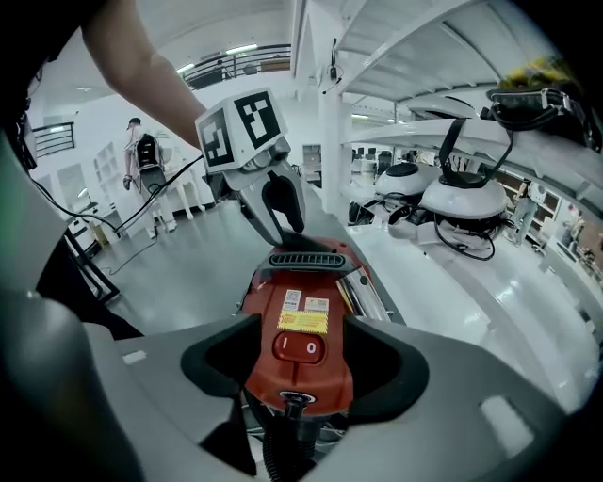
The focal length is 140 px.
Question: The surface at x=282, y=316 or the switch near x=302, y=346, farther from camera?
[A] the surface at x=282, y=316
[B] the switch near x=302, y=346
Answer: A

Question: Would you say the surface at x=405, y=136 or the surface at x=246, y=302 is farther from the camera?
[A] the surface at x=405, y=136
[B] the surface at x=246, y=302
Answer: A

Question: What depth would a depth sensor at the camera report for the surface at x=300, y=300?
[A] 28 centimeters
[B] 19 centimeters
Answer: B

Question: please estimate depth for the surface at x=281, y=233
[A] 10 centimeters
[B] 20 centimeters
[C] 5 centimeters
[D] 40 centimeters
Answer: B

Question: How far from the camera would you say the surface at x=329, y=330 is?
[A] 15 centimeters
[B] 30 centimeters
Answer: A

